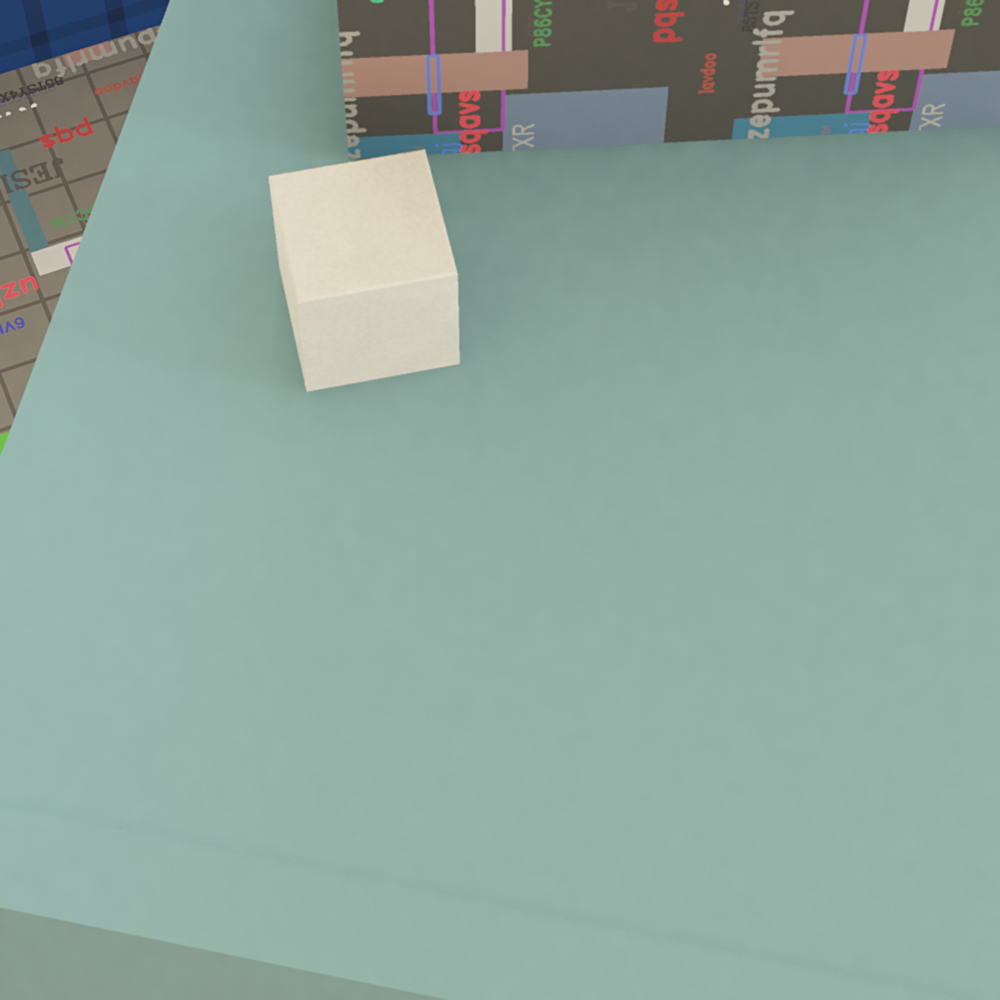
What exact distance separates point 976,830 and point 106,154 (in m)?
0.865

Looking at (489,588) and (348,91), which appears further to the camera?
(348,91)

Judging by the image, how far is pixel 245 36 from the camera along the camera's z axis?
454 millimetres

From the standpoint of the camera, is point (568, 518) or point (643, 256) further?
point (643, 256)

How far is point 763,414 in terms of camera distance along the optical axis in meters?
0.413

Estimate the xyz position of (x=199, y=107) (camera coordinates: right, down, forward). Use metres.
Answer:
(-0.052, -0.067, 0.445)

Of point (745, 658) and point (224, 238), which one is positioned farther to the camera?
point (224, 238)

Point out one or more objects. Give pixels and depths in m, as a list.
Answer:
- block [366, 269]: 0.397 m

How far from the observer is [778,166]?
43.9 cm

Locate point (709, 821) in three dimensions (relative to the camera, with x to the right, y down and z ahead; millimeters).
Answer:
(30, 47, 376)

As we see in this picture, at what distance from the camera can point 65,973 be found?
15.25 inches

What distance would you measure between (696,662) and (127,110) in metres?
0.852

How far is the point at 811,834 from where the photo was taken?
0.375 metres

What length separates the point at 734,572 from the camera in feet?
1.306

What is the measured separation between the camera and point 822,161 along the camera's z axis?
1.442 feet

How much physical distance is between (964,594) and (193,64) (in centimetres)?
16.3

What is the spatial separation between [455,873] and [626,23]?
0.455 feet

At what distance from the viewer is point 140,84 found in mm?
448
